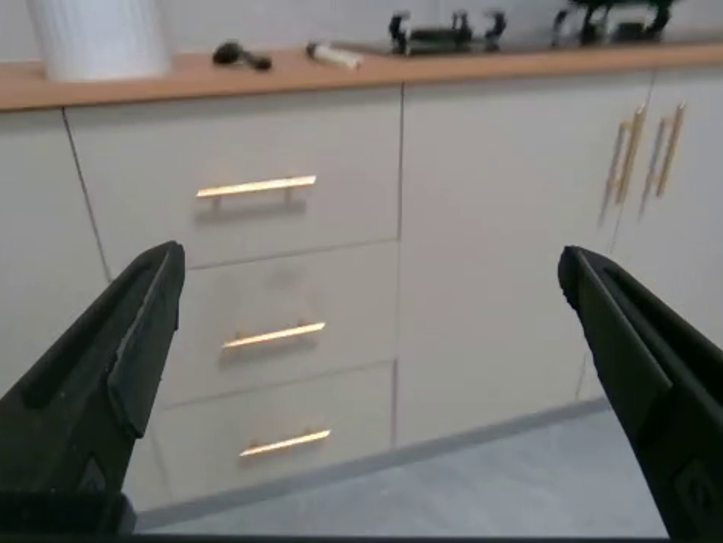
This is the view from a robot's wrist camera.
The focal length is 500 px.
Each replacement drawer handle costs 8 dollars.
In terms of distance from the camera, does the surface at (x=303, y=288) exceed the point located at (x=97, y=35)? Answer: yes
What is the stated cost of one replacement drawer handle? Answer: 8 dollars.
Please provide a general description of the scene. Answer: The photo shows pale kitchen cabinetry with gold-coloured handles beneath a wood-toned countertop. Several items rest on the counter, including a white ribbed object and what appears to be a dark cooktop, and a grey floor is visible below. Two black gripper fingers extend into view from the left and right edges.
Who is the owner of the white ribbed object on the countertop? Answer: The photo cannot tell.
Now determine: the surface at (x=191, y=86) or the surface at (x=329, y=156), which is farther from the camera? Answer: Checking the surface at (x=191, y=86) against the surface at (x=329, y=156), the farther from the camera turns out to be the surface at (x=329, y=156).
